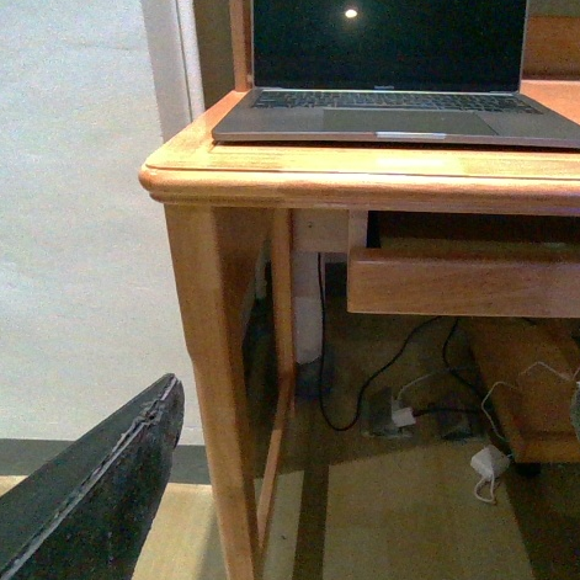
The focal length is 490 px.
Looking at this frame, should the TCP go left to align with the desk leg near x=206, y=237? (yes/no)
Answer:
Yes.
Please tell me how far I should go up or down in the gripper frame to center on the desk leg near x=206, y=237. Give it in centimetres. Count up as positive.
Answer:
-7.6
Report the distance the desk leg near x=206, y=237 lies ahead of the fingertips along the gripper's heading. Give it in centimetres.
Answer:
25.9
